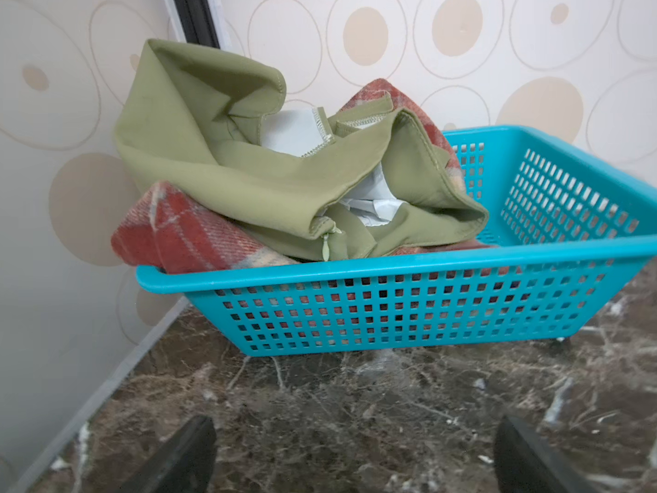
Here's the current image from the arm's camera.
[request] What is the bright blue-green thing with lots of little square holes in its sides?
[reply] It is a plastic basket.
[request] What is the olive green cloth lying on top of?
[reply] It is lying on top of a red plaid cloth in the basket.
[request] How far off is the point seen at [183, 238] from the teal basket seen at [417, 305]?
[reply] Approximately 15.2 cm
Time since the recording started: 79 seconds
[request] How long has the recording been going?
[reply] The recording has been going for 79 seconds.
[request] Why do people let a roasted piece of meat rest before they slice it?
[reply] Resting helps the meat keep more of its juices when it is cut.
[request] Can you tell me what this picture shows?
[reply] Some folded or crumpled fabric sits in a plastic basket on a dark marbled surface, in front of a wall with a circle pattern.
